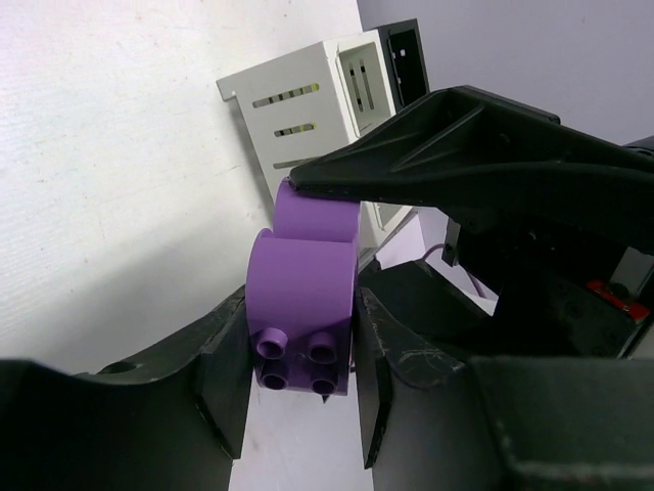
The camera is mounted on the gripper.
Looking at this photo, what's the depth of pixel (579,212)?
Approximately 4.7 in

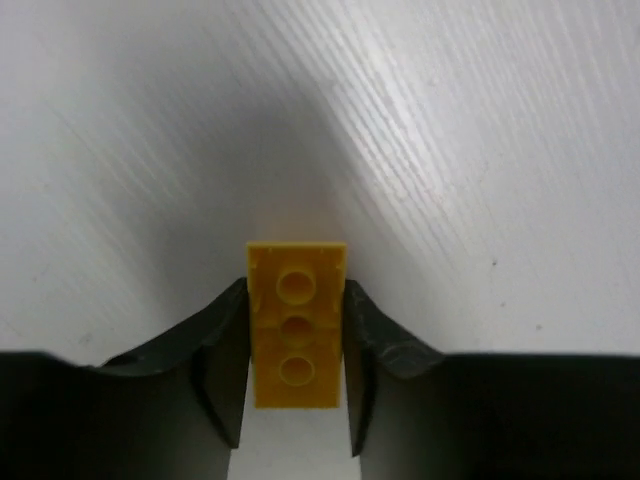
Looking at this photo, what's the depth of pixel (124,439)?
Approximately 2.1 in

